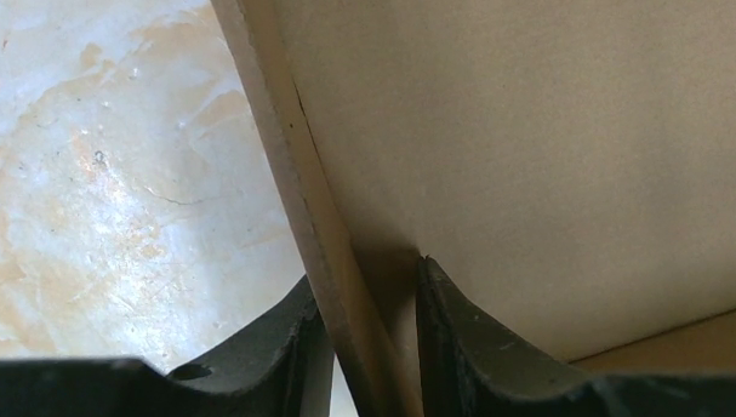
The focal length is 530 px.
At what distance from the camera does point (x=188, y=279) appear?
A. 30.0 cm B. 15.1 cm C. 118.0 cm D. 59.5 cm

B

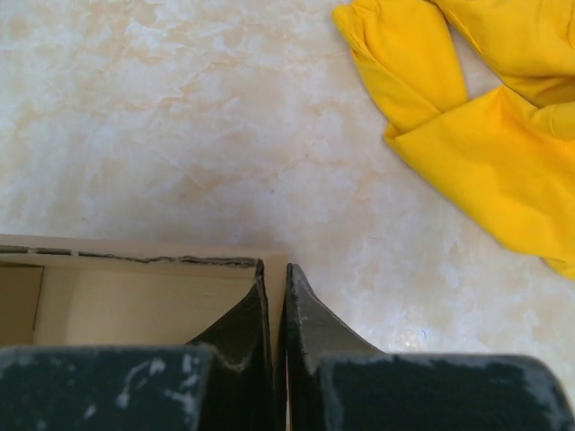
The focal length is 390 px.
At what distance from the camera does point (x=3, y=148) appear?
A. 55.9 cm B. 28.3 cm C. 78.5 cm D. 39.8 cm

D

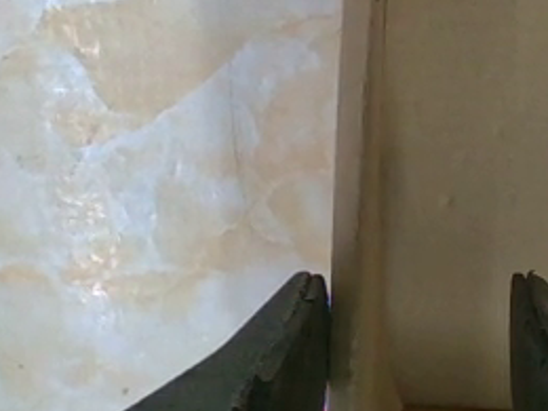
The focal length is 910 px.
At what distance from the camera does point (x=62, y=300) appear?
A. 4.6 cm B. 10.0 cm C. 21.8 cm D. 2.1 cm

C

